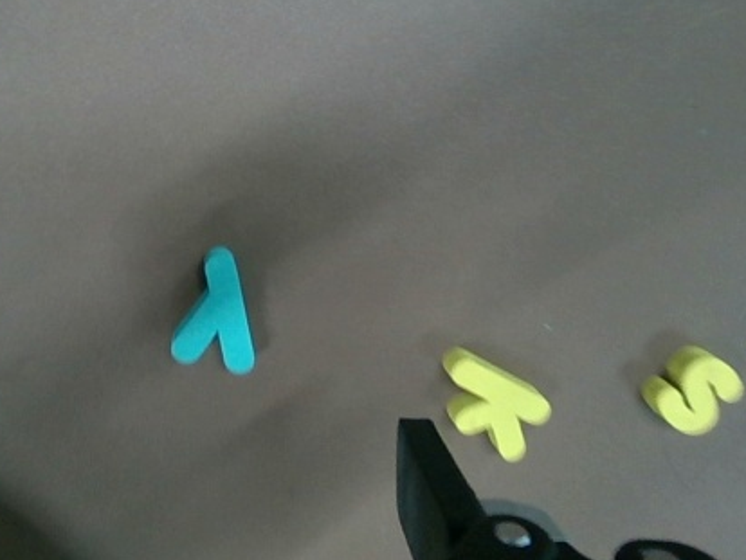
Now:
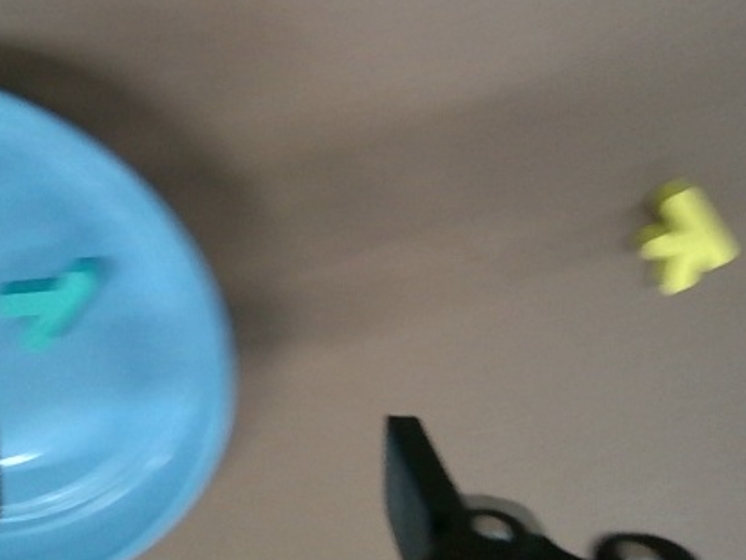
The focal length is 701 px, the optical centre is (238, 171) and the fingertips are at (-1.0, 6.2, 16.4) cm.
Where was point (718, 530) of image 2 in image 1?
out of view
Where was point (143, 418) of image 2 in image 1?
out of view
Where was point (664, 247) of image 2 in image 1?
[478, 418]
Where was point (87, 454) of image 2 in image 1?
out of view
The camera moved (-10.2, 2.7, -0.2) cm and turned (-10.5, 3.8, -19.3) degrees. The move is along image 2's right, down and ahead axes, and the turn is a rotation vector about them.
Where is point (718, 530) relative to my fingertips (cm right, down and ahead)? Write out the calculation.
Match in image 1: out of view, so can't triangulate
Depth by eye: about 27.4 cm
Right of the camera: about 19.0 cm
Down from the camera: about 14.2 cm
Offset = (right, down, depth) - fingertips = (19.0, 14.2, 27.4) - (-1.0, 6.2, 16.4) = (20.0, 8.0, 11.0) cm
If I closed now, would that point be between the fingertips? no
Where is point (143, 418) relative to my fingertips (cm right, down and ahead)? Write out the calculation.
Match in image 1: out of view, so can't triangulate
Depth by eye: about 23.8 cm
Right of the camera = (x - centre x) * depth / focal length = (143 - 238) * 23.8 / 701 = -3.2 cm
Down from the camera = (y - centre y) * depth / focal length = (418 - 171) * 23.8 / 701 = 8.4 cm
Offset = (right, down, depth) - fingertips = (-3.2, 8.4, 23.8) - (-1.0, 6.2, 16.4) = (-2.2, 2.2, 7.4) cm
If I closed now, would that point be between the fingertips? no
